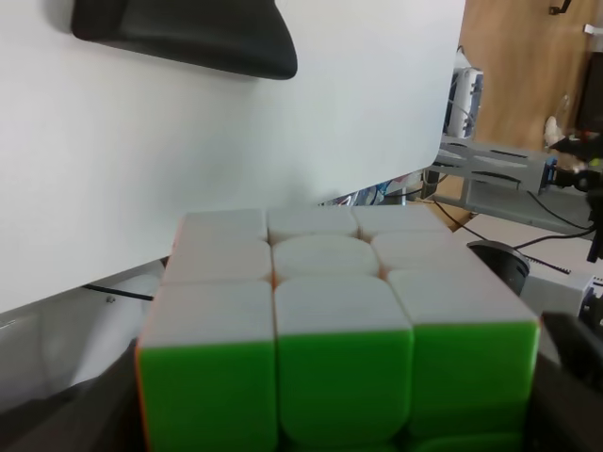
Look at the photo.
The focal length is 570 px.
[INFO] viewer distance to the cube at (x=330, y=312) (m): 0.079
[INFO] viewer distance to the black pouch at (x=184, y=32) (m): 0.341
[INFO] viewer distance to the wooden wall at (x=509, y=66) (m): 2.773
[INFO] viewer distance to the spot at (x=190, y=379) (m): 0.073
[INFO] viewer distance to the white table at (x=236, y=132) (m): 0.463
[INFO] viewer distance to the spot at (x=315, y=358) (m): 0.075
